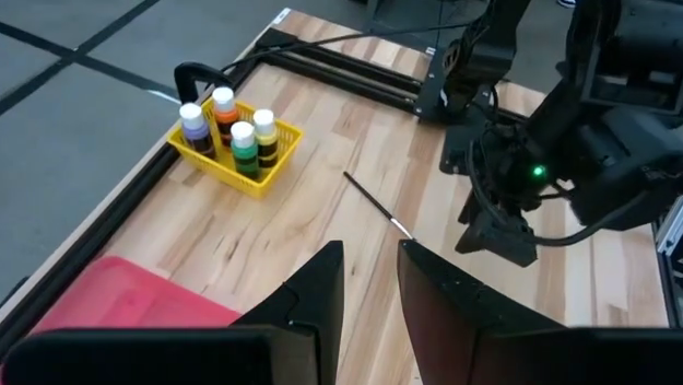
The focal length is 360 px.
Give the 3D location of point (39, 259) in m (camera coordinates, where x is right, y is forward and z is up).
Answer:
(-1.056, 1.227, -0.235)

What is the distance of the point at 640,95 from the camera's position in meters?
0.26

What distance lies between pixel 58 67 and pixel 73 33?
28.9 cm

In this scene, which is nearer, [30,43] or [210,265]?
[210,265]

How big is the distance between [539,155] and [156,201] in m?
0.46

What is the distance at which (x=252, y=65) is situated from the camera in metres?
0.65

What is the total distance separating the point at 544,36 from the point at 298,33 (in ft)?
7.91

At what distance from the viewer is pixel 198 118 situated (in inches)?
17.59

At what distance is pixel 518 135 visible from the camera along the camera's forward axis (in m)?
0.34

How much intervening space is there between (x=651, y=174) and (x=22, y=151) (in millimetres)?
1985

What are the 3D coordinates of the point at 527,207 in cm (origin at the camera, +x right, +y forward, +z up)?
(18.7, 35.4, -1.5)

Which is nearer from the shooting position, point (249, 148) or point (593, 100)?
point (593, 100)

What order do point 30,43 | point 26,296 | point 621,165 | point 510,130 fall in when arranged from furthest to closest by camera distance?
point 30,43 → point 26,296 → point 510,130 → point 621,165

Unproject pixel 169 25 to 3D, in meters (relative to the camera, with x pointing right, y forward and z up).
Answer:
(-1.006, 2.070, 0.977)

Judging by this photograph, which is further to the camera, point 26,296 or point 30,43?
point 30,43

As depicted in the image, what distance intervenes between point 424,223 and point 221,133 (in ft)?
1.06

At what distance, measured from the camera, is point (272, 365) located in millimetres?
35

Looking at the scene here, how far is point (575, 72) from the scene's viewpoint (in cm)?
27.0

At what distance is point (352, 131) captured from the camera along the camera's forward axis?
1.966ft

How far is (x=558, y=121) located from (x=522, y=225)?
3.73 inches

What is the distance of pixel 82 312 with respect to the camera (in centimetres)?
36.8

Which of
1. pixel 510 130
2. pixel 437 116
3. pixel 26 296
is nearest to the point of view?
pixel 510 130

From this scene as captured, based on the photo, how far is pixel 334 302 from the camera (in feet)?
0.24
